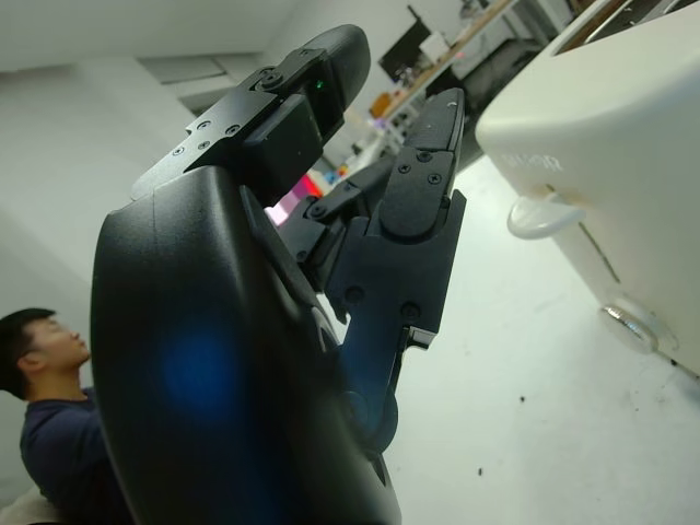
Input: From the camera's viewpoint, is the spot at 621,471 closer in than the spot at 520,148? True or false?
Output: False.
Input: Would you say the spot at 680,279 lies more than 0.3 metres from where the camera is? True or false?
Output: False.
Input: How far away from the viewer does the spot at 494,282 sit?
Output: About 0.350 metres.
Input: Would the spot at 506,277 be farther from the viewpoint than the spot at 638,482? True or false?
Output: True.
